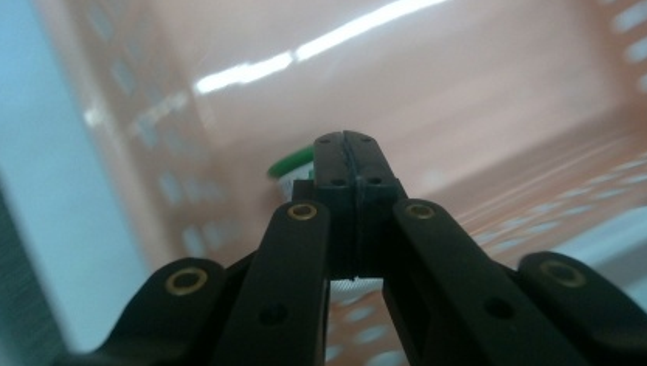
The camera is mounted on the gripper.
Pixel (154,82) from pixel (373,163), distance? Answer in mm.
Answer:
That's roughly 111 millimeters.
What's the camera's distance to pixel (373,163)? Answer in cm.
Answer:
9.7 centimeters or so.
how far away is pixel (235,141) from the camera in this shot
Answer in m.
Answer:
0.155 meters.
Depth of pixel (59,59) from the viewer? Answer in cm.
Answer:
Depth: 14.8 centimeters.
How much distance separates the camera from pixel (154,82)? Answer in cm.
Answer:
Maybe 14.9 centimeters.
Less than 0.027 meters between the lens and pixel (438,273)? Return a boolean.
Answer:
false
